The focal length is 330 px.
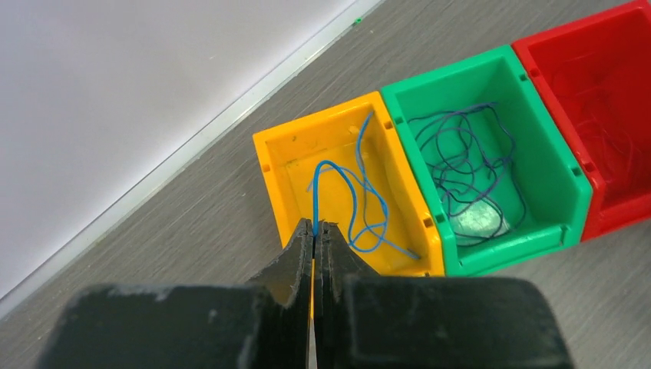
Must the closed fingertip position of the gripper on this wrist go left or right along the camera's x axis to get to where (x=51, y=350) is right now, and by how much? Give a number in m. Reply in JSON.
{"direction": "left", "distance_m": 0.022}

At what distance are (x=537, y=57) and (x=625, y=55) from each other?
8.6cm

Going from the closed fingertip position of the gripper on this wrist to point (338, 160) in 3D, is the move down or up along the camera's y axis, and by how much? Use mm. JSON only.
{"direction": "up", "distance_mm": 45}

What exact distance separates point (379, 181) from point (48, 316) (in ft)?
1.283

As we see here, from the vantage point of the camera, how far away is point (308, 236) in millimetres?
118

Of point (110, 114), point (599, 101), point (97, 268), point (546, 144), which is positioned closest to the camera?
point (546, 144)

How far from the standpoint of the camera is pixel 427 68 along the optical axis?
1.241ft

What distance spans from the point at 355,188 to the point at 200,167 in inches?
7.07

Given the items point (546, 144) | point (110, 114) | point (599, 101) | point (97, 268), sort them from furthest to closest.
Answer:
1. point (97, 268)
2. point (599, 101)
3. point (110, 114)
4. point (546, 144)

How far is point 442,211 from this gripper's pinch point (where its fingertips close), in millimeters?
148

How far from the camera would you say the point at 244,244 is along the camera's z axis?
1.164 ft

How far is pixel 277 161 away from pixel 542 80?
0.242 meters

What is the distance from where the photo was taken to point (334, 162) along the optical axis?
36.0 cm

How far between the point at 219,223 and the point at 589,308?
37.2 centimetres

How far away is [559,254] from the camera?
316mm

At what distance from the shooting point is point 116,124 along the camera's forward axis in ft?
1.040

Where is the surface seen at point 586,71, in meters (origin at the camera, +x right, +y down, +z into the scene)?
(0.267, -0.117, 0.336)

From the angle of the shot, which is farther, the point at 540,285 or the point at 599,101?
the point at 599,101

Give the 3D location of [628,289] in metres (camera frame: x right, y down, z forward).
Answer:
(0.279, 0.096, 0.303)

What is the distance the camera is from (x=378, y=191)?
0.349 m

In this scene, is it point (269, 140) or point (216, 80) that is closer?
point (269, 140)

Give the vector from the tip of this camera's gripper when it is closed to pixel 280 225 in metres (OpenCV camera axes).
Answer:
(-0.034, 0.015, 0.125)

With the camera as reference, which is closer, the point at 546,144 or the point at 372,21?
the point at 546,144

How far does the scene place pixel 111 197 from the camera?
0.381 meters

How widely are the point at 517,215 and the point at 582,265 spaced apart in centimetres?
7.3

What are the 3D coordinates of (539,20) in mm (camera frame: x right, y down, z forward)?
(244, -188, 375)

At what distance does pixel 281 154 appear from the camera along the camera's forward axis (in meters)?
0.331
